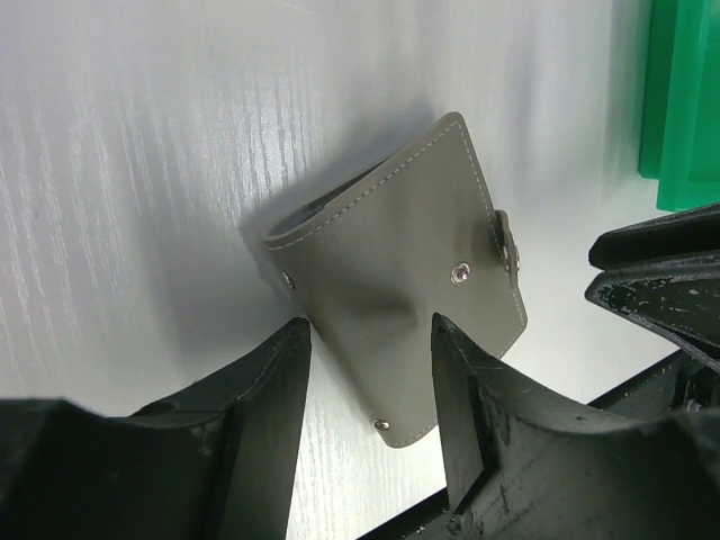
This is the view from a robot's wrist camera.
From the viewpoint of this photo, pixel [584, 326] is 26 cm away.
From the viewpoint of this photo, pixel [700, 354] is 13 cm away.
From the viewpoint of this photo, pixel [244, 99] is 12 cm away.
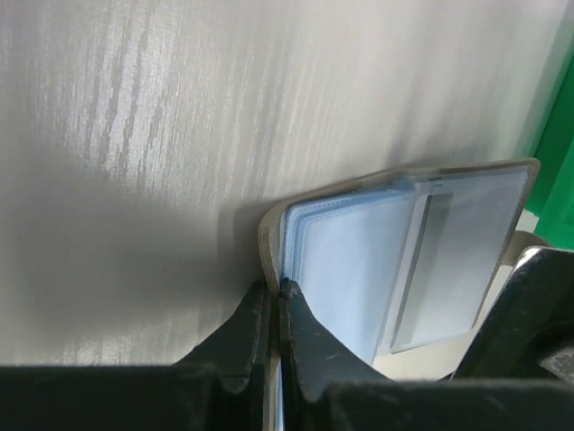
From the viewpoint of this photo, pixel [444, 240] is 19 cm away.
From the viewpoint of this photo, pixel [245, 300] is 12 cm away.
From the viewpoint of this photo, pixel [241, 364] is 8 cm away.
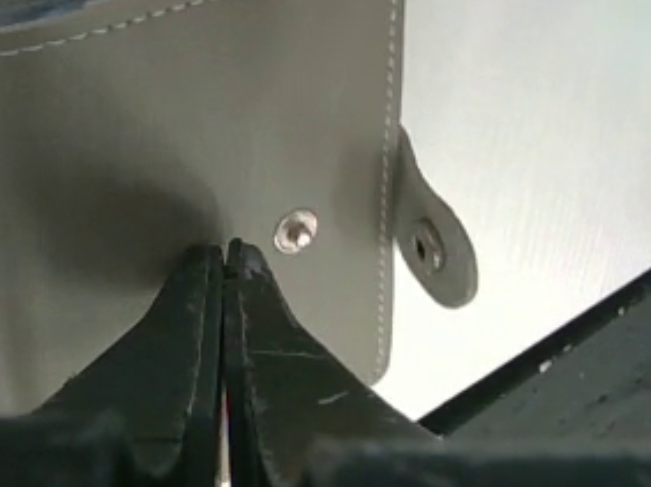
From the viewpoint of this photo, pixel [322, 255] is 17 cm away.
From the viewpoint of this photo, pixel [167, 372] is 9 cm away.
From the viewpoint of this photo, pixel [573, 405] is 36 cm away.
